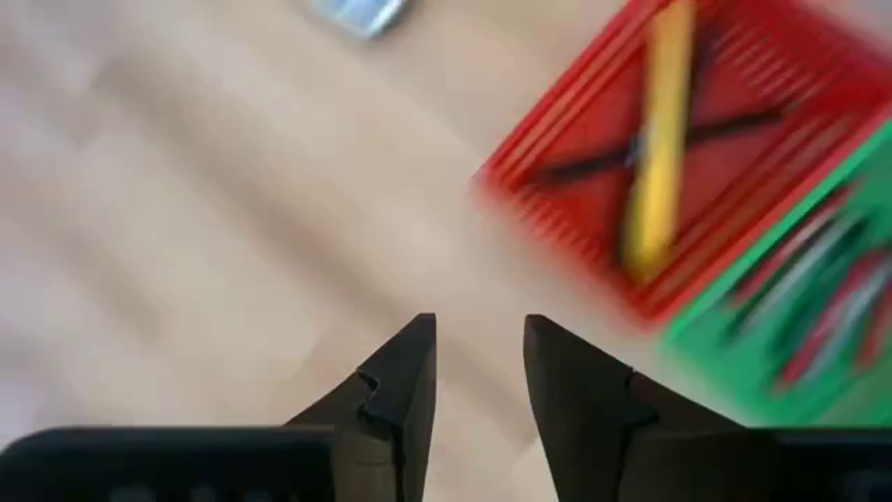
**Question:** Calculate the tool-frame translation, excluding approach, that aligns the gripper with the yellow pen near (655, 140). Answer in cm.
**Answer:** Right by 10.0 centimeters / up by 2.9 centimeters

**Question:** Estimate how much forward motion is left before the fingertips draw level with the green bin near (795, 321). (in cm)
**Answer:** About 12.1 centimeters

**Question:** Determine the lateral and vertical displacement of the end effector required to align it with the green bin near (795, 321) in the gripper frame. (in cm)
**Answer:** Right by 18.3 centimeters / down by 6.5 centimeters

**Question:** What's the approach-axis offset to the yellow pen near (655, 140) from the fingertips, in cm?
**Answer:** About 14.3 centimeters

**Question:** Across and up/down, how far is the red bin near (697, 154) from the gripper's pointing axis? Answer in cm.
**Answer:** Right by 13.1 centimeters / up by 2.0 centimeters

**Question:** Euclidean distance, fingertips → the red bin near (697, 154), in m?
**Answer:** About 0.206 meters

